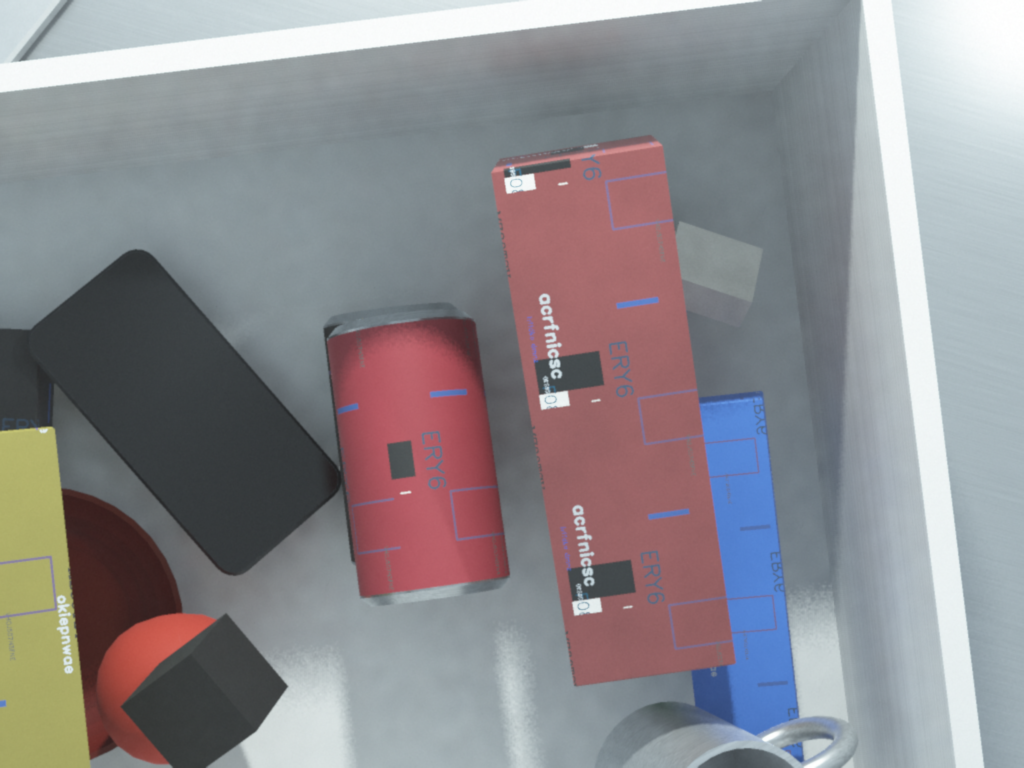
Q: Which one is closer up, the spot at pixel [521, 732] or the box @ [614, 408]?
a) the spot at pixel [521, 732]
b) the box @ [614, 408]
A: b
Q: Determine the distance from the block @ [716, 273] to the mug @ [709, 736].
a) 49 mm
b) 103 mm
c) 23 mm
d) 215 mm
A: d
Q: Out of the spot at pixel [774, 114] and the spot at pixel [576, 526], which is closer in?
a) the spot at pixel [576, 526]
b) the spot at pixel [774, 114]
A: a
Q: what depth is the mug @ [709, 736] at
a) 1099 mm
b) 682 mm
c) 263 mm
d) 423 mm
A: b
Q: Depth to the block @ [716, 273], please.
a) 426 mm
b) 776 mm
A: b
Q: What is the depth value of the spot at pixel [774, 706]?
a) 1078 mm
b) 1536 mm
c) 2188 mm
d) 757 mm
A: d
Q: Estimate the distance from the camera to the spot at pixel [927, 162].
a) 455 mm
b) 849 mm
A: b
